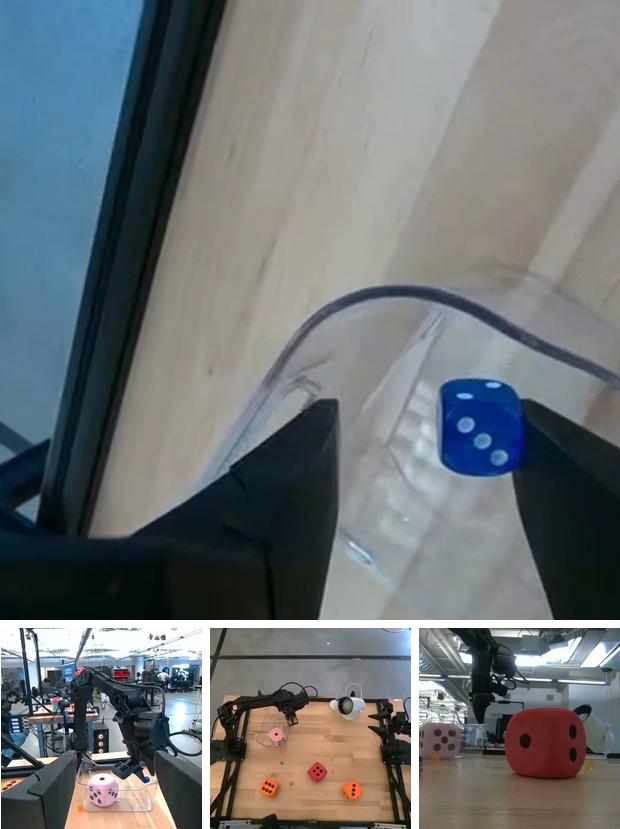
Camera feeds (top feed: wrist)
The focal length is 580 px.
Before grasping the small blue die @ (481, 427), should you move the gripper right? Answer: Yes
